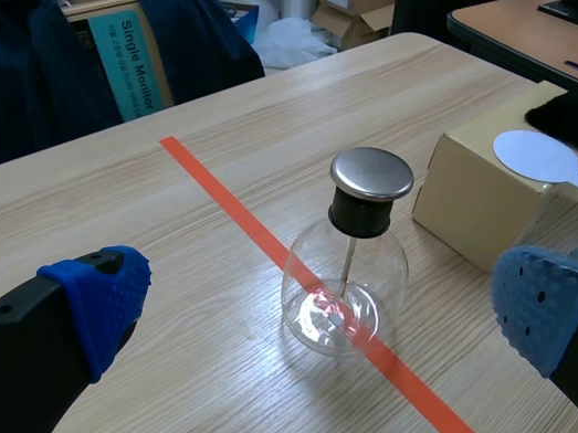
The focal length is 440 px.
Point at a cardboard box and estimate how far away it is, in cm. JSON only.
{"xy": [113, 29], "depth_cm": 54.2}
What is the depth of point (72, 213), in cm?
43.5
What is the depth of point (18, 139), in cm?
54.5
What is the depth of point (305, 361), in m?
0.338
